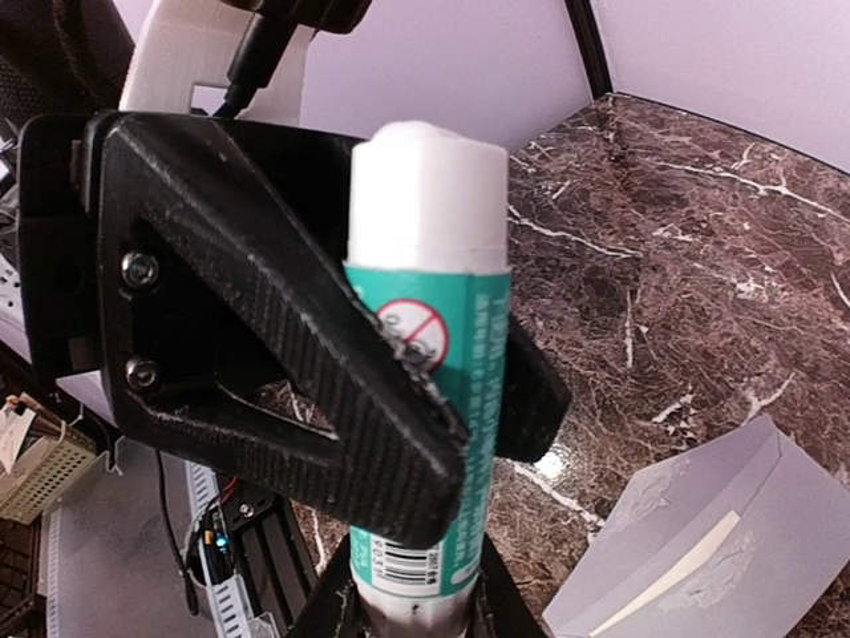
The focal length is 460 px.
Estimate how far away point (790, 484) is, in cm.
22.8
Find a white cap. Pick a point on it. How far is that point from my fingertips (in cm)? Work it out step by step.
Where the fingertips would meet: at (414, 551), depth ~ 9.4 cm
White cap: at (429, 186), depth ~ 5.2 cm
Forward = object depth - fingertip depth = 5.2 - 9.4 = -4.2 cm
Right of the fingertips ~ 0.2 cm
Down from the fingertips ~ -6.8 cm
Distance = sqrt(forward**2 + right**2 + down**2) = sqrt((-4.2)**2 + 0.2**2 + (-6.8)**2) = 8.0 cm
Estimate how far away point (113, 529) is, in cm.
48.2
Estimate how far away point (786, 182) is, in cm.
38.0
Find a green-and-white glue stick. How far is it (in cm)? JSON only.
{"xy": [426, 265], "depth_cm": 5.3}
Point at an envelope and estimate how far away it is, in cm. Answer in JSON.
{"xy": [724, 538], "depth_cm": 23.3}
